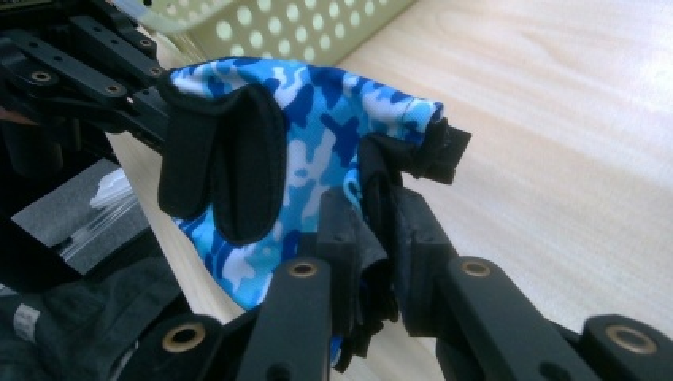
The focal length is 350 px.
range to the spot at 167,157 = 0.14 m.
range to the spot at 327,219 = 0.08 m.
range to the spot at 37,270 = 0.45 m.
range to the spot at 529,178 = 0.17 m.
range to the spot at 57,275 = 0.48 m.
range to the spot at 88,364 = 0.28 m.
